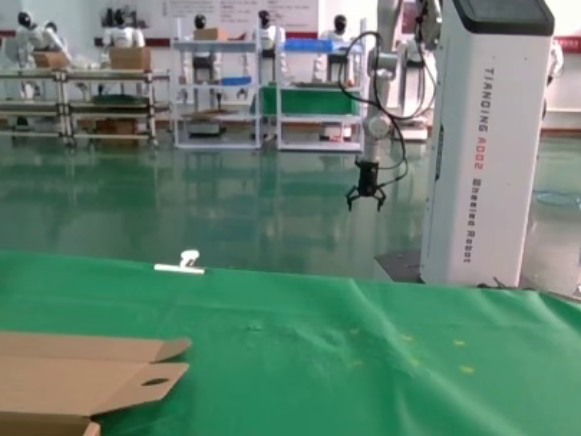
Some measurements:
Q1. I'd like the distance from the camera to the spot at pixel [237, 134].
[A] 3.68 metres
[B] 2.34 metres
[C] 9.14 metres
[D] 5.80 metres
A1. D

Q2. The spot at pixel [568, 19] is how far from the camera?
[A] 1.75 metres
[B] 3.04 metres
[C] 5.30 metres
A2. C

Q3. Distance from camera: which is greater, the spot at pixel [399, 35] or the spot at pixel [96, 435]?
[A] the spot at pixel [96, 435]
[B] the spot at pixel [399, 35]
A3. B

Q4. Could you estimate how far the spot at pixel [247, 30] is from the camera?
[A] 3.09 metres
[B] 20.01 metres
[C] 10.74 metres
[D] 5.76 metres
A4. D

